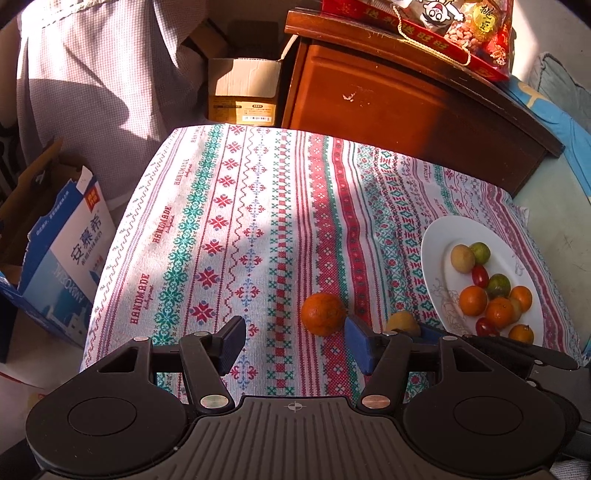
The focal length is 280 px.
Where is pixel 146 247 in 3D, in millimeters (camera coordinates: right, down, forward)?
(-124, -7, 203)

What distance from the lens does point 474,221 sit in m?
0.304

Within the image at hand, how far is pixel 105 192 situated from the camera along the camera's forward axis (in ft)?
1.364

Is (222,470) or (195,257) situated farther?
(195,257)

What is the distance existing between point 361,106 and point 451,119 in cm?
13.3

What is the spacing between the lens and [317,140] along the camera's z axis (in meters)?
0.319

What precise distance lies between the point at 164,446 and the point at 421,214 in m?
0.318

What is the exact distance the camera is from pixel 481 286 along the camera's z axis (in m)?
0.243

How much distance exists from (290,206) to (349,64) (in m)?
0.194

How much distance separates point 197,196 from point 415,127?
299mm

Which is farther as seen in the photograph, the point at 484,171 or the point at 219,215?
the point at 484,171

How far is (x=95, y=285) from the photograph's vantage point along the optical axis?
40.6 centimetres

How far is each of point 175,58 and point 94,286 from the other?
1.344 ft

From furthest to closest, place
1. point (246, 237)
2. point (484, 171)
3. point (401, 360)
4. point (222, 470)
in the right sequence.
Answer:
point (484, 171)
point (246, 237)
point (401, 360)
point (222, 470)

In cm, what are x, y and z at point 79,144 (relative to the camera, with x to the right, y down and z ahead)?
(-36.3, -18.6, 32.7)

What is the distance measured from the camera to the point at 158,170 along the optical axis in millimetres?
260

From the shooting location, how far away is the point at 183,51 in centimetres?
31.3

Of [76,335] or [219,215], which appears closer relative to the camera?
[219,215]

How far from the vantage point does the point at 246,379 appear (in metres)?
0.166

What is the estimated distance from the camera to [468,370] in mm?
74

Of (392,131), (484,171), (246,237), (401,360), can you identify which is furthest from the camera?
(484,171)

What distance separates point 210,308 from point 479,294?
233mm

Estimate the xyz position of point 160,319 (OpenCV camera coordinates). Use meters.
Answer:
(-0.097, 0.045, 0.176)
